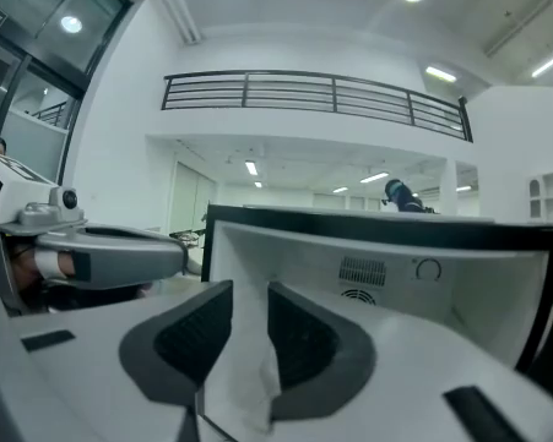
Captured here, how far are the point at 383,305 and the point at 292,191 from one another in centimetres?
707.0

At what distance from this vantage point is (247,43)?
8.731 feet

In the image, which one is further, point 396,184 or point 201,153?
point 201,153

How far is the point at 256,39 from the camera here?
8.746 ft

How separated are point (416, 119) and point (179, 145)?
5.066 metres

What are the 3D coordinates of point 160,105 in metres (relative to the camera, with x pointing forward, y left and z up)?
(2.646, 2.203, 2.167)

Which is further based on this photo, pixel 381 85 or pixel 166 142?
pixel 166 142

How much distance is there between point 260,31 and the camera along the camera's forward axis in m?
2.611

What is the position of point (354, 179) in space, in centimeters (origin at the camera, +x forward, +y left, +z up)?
(523.8, -234.9, 118.1)

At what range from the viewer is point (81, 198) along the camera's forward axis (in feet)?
5.043

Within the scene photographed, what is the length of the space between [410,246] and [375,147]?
10.359 feet

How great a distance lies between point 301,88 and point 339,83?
0.736m

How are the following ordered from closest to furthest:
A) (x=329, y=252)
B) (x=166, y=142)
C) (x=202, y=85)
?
(x=329, y=252) → (x=202, y=85) → (x=166, y=142)

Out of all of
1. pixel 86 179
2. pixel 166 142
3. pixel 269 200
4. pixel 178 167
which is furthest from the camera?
pixel 269 200

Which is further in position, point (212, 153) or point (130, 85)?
point (212, 153)

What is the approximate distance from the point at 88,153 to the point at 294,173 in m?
4.815

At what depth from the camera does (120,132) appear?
193.8 cm

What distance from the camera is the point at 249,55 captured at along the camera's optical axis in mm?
2671

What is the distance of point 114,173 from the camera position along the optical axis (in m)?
2.024

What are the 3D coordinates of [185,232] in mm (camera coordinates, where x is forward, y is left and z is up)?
(4959, 2606, -376)

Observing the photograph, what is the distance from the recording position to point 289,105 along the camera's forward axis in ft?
8.953

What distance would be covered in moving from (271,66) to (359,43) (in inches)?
85.85

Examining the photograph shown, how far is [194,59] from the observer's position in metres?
2.636
